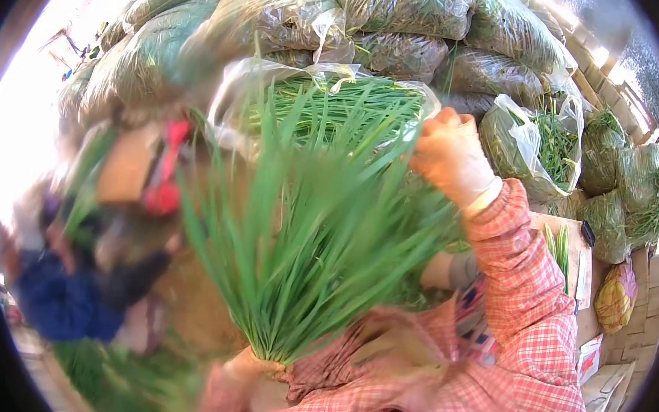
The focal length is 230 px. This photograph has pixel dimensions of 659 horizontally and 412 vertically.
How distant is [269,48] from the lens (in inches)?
23.96

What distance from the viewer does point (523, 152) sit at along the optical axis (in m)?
0.44

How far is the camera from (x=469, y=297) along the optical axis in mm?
416

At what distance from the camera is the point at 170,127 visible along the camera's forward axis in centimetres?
79.3

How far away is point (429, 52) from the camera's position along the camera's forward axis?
63.9cm

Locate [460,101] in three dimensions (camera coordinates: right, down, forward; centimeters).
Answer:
(56.1, -45.4, 81.1)

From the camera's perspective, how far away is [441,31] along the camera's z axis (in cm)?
54.3

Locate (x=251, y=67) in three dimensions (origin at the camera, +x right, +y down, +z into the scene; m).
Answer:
(-0.207, -0.362, 0.504)

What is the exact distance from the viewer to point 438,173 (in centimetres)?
22.1

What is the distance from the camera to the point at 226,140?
549mm

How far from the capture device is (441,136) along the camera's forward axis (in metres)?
0.21

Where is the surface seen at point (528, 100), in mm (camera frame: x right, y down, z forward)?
(906, -487, 682)
